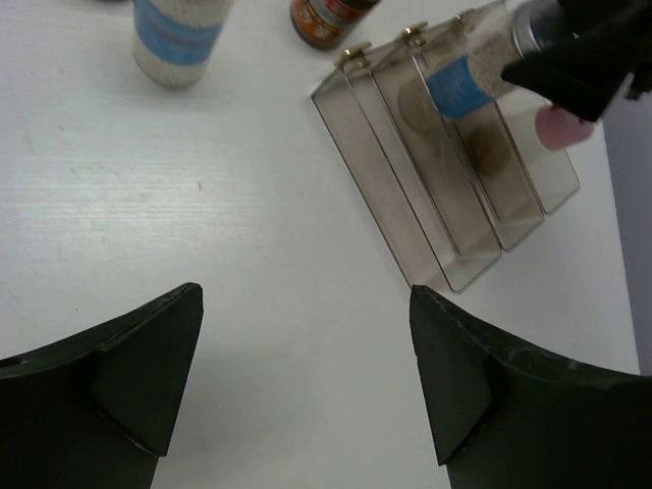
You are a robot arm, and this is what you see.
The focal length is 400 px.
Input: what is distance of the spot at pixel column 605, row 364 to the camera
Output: 21.8 inches
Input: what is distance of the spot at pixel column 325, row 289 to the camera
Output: 14.6 inches
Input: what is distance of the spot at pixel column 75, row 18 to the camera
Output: 11.7 inches
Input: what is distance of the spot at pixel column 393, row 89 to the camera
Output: 16.8 inches
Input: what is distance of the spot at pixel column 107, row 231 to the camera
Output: 11.6 inches
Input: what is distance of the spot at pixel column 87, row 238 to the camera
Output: 11.4 inches
